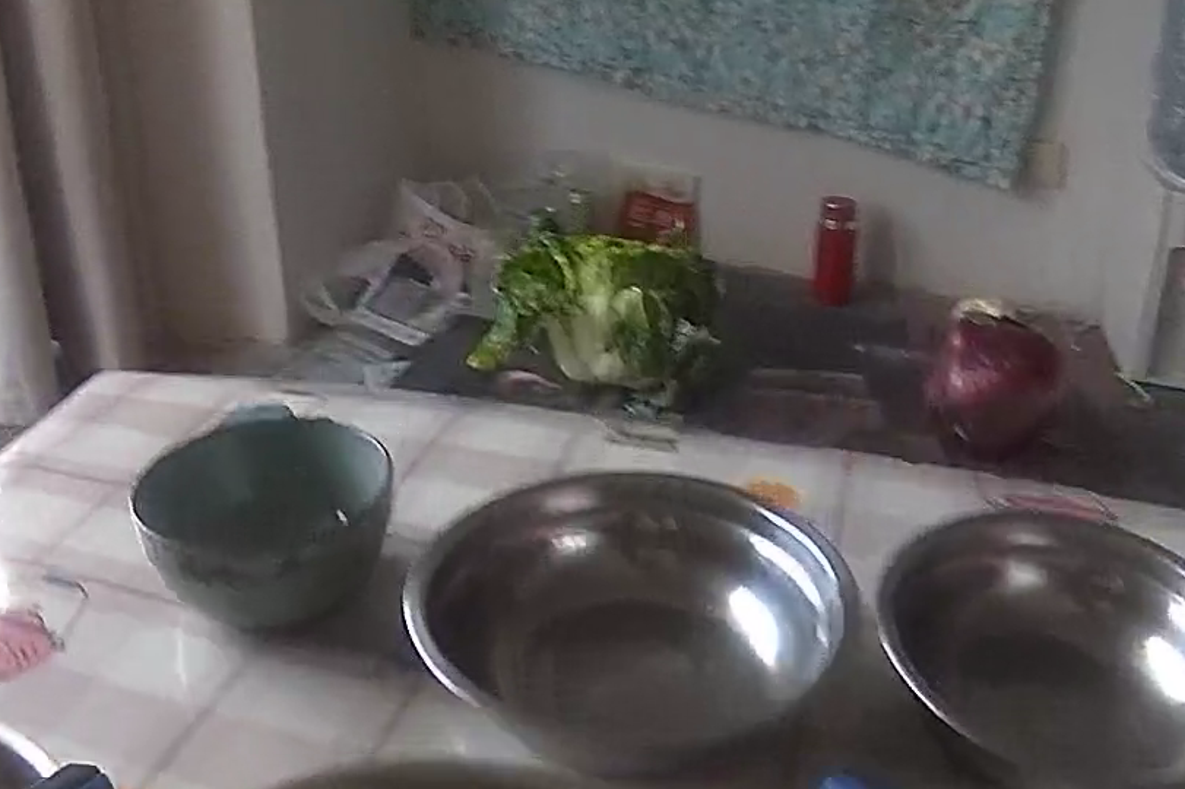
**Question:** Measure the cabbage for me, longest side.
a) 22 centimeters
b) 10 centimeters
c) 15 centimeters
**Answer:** c) 15 centimeters

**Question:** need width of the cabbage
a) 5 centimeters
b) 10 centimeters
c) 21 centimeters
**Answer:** b) 10 centimeters

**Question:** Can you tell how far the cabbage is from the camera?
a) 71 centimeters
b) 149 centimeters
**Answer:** a) 71 centimeters

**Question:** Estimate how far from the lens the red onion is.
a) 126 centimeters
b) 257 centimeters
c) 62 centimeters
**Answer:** c) 62 centimeters

